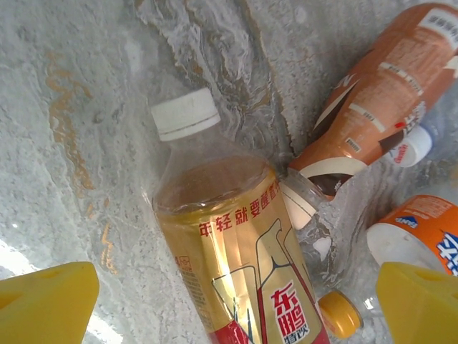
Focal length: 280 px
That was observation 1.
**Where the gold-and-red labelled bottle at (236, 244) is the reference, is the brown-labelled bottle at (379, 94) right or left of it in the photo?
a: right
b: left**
a

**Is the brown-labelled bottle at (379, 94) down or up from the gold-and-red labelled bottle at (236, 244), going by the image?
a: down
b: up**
b

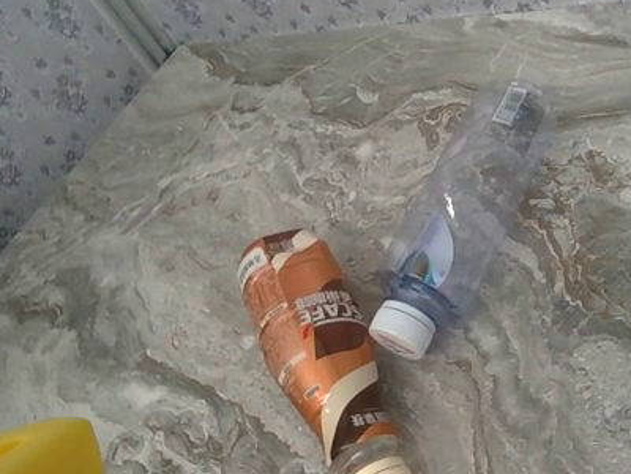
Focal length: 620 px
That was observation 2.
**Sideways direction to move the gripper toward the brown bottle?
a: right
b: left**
b

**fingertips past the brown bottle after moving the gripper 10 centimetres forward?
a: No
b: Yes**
a

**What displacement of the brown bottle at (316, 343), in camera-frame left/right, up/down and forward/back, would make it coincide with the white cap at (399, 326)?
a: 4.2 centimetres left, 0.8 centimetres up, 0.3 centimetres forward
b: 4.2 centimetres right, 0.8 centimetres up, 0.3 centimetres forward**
b

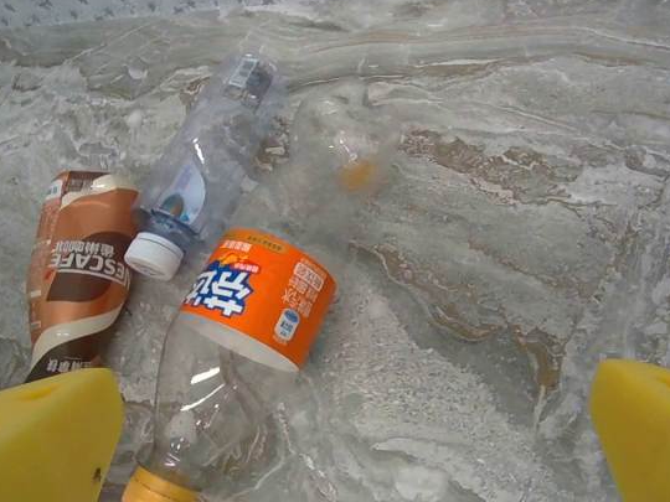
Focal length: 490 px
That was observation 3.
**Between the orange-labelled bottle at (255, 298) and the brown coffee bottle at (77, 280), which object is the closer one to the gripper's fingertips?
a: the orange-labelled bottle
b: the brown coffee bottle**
a

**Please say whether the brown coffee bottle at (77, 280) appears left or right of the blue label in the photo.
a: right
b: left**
b

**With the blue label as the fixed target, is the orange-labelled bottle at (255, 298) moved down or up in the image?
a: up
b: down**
a

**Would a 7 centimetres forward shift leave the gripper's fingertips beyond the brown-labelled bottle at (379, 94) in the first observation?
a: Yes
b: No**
b

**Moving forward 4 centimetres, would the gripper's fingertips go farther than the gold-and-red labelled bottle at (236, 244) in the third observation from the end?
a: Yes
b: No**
a

